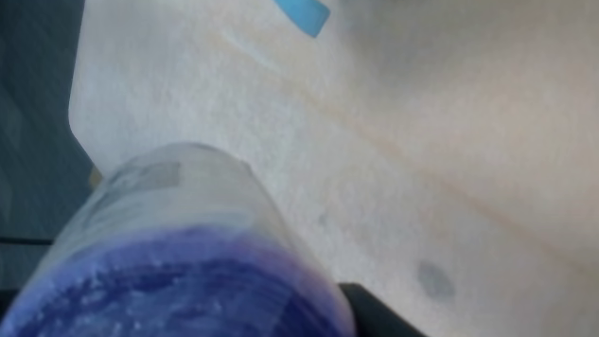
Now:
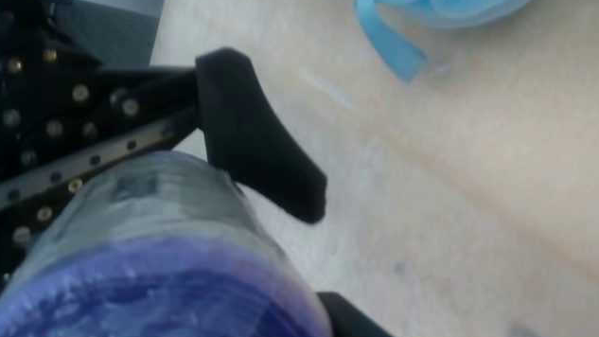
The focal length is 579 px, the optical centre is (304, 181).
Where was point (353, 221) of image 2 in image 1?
[280, 179]
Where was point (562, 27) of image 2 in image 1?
out of view
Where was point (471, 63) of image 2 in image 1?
[376, 17]
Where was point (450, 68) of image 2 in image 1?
[358, 23]
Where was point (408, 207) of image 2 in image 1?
[327, 161]
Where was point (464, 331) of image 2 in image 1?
[380, 273]
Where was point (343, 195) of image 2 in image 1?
[270, 154]
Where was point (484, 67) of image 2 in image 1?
[388, 20]
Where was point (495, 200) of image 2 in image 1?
[401, 147]
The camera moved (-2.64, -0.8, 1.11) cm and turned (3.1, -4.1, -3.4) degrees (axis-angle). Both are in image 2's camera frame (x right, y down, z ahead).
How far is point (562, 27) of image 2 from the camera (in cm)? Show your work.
In image 1: out of view, so can't triangulate
Depth by eye ~ 31.8 cm
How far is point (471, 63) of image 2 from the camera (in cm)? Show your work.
In image 1: (376, 17)
Lens distortion: small
Without the rotation = (376, 17) rotated by (-3.1, 4.1, 3.4) degrees = (426, 54)
Shift in x = 426 - 471 = -45 px
Pixels from centre = 426 - 304 = 122 px
Depth = (focal length * move right - pixels from centre * move ahead) / shift = (579 * (-2.64) - 122 * 1.11) / (-45) = (-1528.56 - 135.42) / (-45) = -1663.98 / (-45) = 37.0 cm
